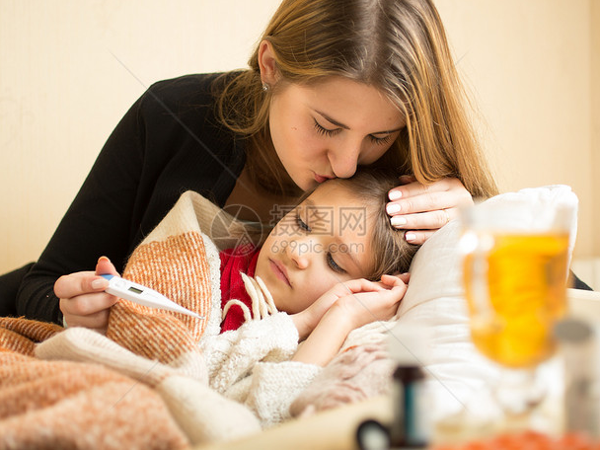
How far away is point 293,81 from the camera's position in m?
1.12

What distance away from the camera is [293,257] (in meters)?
1.09

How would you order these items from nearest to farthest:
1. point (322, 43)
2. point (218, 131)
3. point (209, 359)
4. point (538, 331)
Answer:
point (538, 331)
point (209, 359)
point (322, 43)
point (218, 131)

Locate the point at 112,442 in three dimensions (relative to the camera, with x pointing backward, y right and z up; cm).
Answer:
(-45, -13, -15)

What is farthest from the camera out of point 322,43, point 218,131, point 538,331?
point 218,131

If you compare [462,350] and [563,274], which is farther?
[462,350]

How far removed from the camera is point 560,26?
2.47m

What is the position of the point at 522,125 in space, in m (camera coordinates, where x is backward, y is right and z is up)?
(-2.41, 0.78, 0.35)

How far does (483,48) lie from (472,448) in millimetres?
2141

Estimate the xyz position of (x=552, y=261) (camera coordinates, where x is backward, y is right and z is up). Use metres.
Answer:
(-0.42, 0.16, -0.02)

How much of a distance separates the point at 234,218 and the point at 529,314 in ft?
2.93

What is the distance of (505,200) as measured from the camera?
987 mm

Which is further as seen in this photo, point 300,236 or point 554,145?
point 554,145

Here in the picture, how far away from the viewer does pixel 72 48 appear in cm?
167

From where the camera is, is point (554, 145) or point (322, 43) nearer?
point (322, 43)

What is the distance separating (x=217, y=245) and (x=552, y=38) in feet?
5.76

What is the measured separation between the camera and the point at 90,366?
606 millimetres

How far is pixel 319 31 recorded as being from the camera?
1.09 metres

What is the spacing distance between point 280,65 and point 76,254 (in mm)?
512

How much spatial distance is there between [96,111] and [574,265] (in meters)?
1.62

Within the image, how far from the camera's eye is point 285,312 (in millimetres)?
1075

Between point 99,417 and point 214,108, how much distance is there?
0.94 metres

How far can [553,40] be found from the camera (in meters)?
2.46
